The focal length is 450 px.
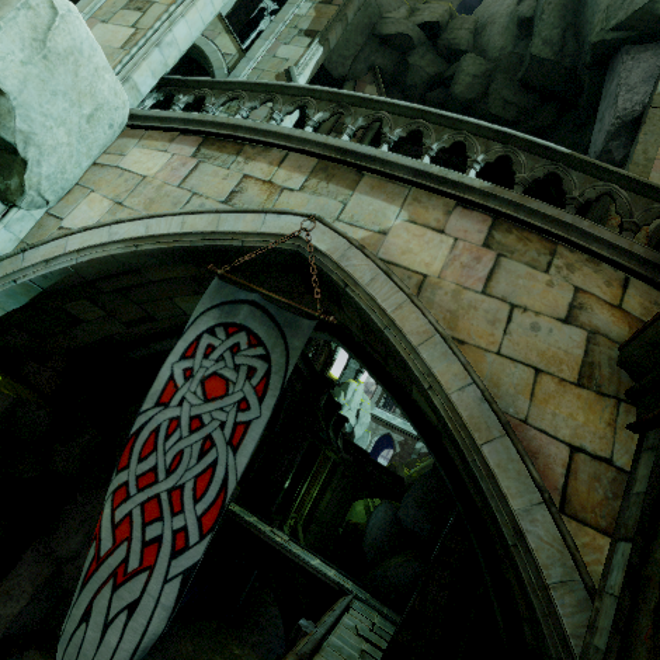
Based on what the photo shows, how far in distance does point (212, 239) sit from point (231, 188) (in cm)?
97

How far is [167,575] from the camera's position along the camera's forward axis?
5.22m

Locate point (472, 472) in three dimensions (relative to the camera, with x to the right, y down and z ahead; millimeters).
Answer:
(1478, 1467, 4976)

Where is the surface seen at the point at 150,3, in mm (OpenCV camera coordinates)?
(-3589, -6541, 8253)

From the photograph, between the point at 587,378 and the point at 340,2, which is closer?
the point at 587,378

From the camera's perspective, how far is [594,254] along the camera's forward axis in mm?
5436

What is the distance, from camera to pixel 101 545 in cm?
550

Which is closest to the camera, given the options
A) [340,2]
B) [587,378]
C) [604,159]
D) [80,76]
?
[587,378]

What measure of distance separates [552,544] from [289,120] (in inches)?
474

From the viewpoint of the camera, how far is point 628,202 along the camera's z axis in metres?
5.91

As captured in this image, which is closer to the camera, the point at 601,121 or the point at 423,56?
the point at 601,121

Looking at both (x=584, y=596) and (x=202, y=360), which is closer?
(x=584, y=596)

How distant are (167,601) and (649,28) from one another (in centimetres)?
1721

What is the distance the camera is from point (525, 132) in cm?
1786

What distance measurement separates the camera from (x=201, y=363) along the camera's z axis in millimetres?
5662

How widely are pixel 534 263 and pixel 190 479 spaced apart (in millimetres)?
4877

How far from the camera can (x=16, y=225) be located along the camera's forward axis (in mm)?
6912

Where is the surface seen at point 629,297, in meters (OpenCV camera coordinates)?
(3.35, -0.41, 5.25)

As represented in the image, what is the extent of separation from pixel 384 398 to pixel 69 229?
2042 inches

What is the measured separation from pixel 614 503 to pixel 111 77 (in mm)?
8758

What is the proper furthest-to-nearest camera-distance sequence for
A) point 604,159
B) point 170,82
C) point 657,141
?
point 604,159, point 657,141, point 170,82

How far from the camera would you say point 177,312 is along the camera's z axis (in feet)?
29.4

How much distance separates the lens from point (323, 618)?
1239cm
